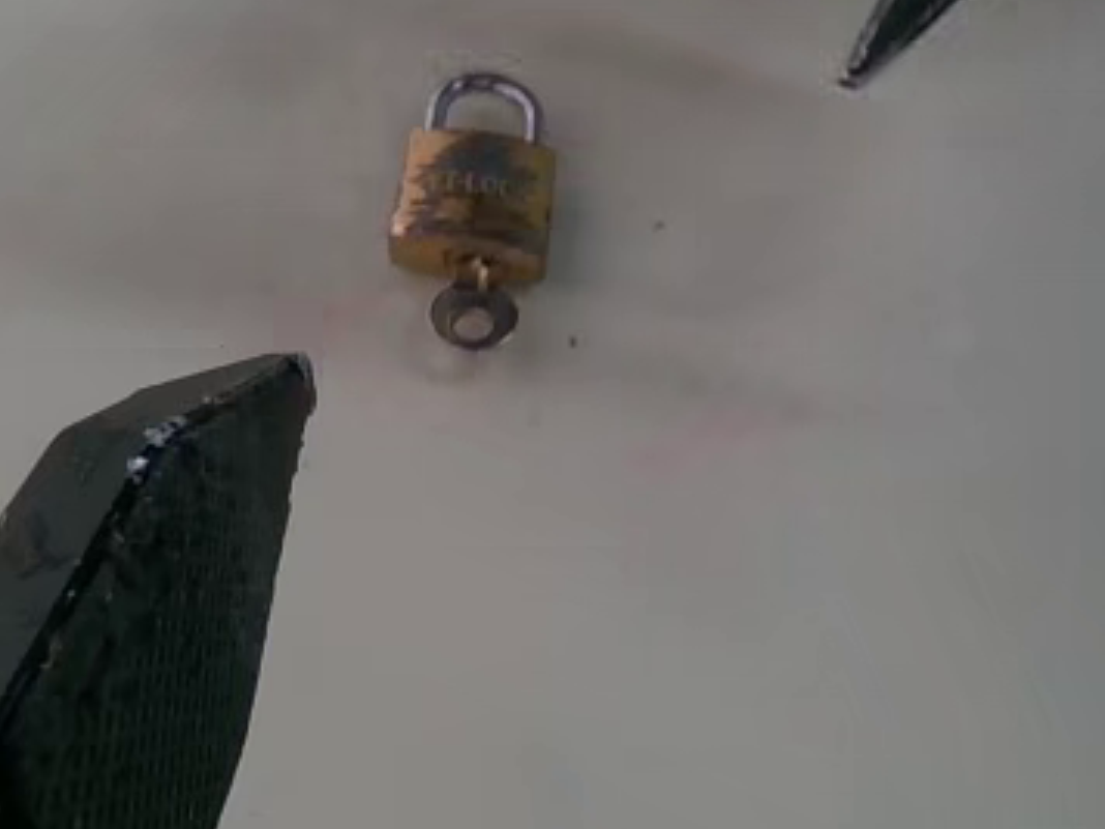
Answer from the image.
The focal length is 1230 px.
- Let me know the depth of the padlock at (473, 218).
A) 18.1 cm
B) 37.2 cm
C) 25.9 cm
D) 12.6 cm
- A)
- What width must the gripper clear to close on the padlock at (473, 218)?
- 2.2 cm.
